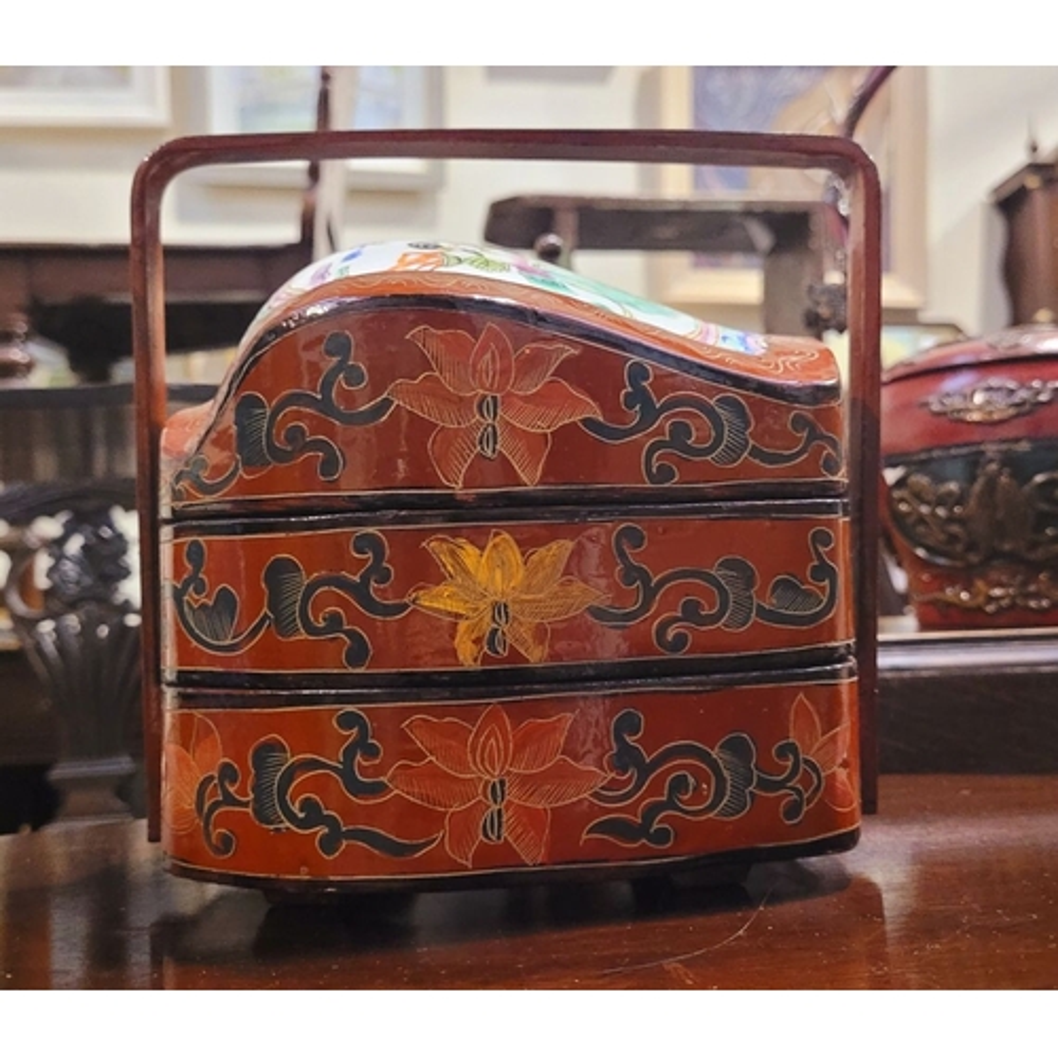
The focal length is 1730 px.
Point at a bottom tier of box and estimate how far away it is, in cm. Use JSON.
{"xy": [511, 779], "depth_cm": 74.1}
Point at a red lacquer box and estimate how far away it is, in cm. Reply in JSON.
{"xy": [500, 587], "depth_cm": 73.8}
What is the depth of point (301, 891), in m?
0.74
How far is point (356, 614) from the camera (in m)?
0.73
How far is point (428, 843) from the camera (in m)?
0.74
